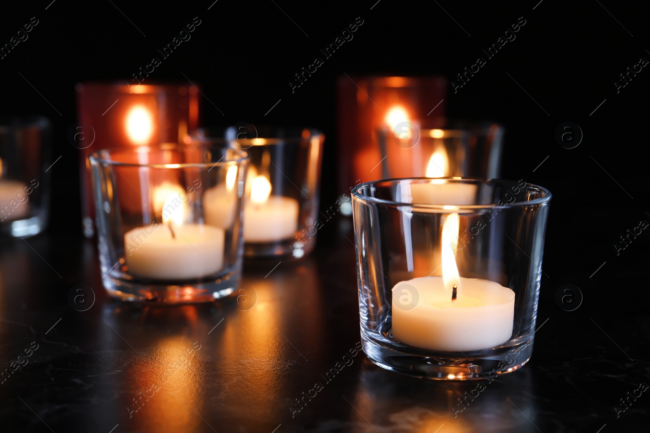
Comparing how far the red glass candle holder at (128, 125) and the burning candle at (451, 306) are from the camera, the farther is the red glass candle holder.
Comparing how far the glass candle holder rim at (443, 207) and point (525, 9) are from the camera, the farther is point (525, 9).
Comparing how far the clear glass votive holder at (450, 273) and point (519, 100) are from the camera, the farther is point (519, 100).
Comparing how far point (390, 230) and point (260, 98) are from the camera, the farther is point (260, 98).
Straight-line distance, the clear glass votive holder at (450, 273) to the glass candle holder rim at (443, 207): 2.3cm.
